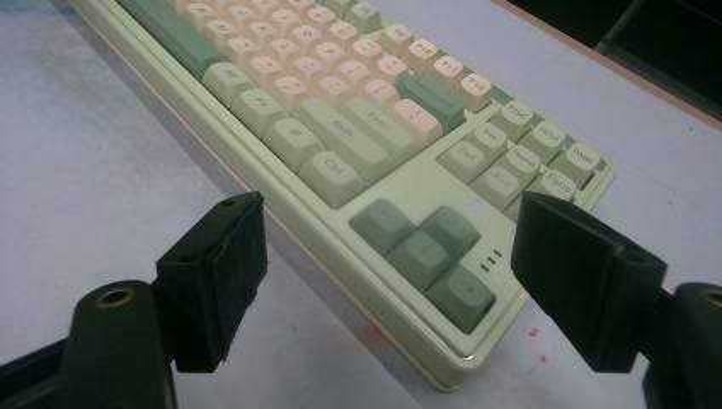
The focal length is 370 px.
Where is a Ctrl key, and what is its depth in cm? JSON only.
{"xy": [327, 174], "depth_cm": 14.3}
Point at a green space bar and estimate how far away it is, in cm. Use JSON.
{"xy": [171, 29], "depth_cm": 18.1}
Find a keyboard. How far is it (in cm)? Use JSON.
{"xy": [389, 150], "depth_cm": 16.3}
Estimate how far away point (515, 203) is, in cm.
16.1
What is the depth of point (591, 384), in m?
0.146
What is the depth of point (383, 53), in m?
0.205
